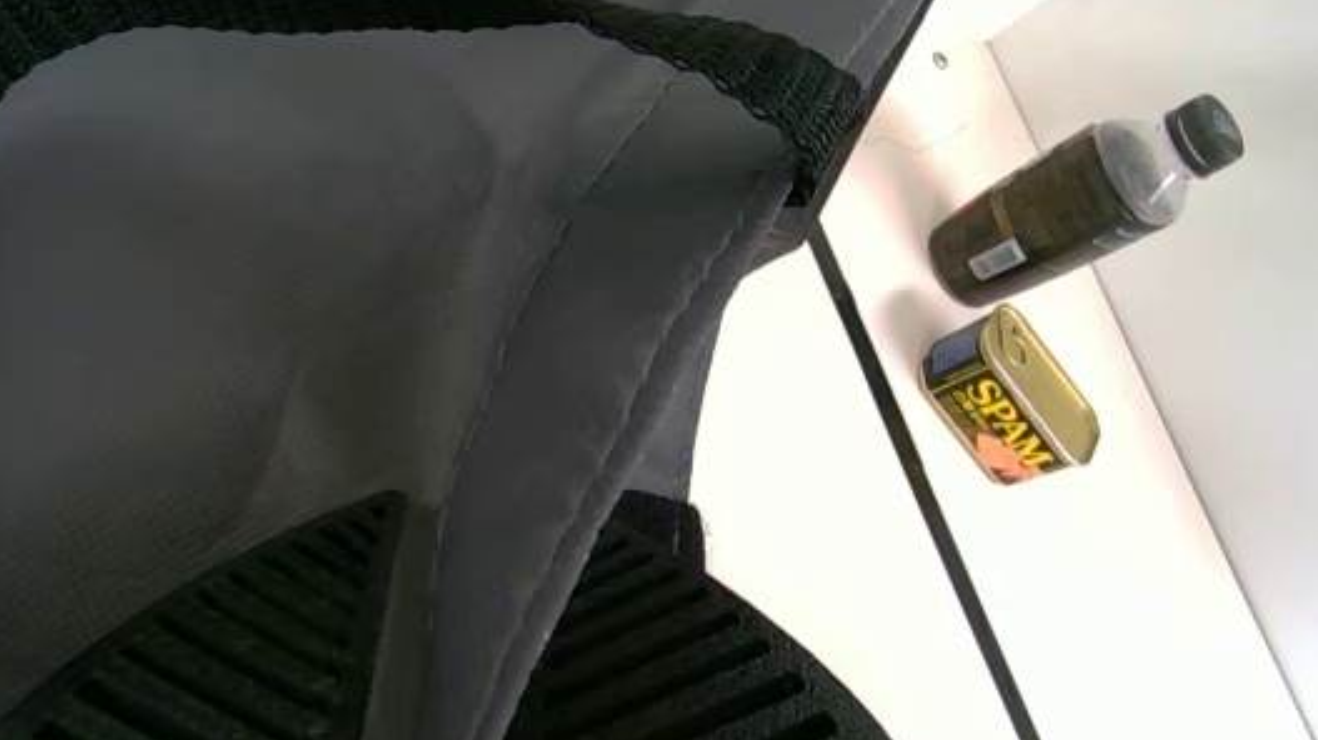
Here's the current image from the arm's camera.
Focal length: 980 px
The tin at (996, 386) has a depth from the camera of 52.3 centimetres.
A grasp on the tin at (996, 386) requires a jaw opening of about 9.4 centimetres.
